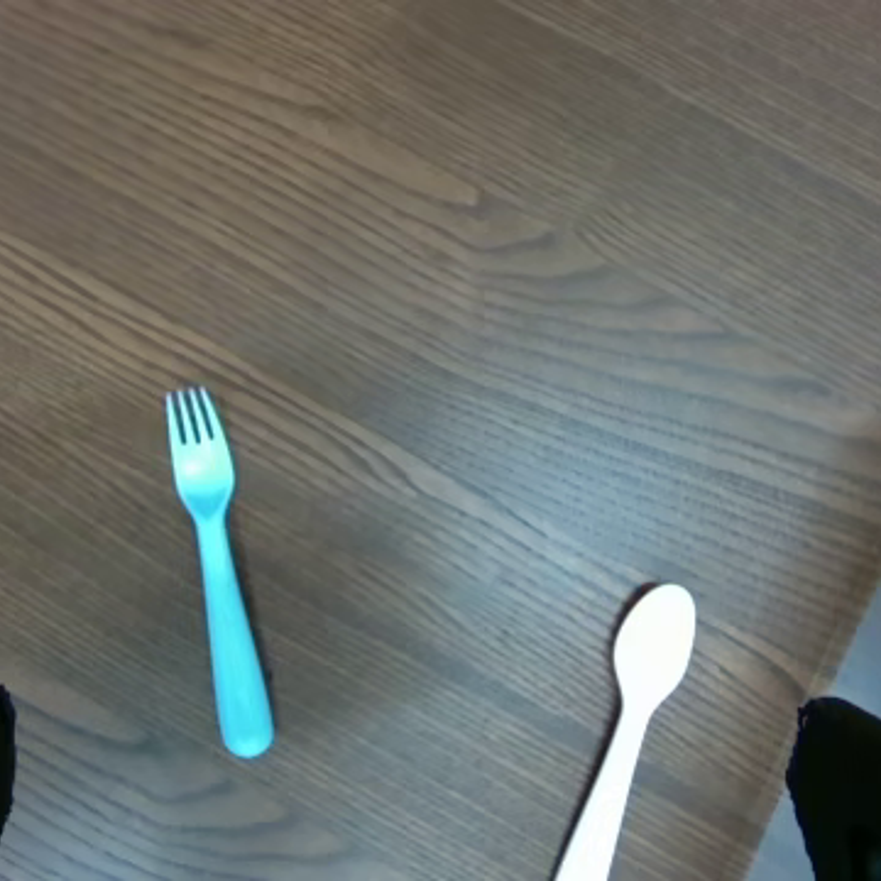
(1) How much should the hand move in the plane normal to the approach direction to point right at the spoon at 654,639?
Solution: 108 mm right, then 158 mm down
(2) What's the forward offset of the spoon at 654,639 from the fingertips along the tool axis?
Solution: 203 mm
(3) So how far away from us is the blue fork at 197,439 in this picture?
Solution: 345 mm
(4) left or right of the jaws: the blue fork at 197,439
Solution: left
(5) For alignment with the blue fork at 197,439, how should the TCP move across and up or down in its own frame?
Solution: 92 mm left, then 78 mm down
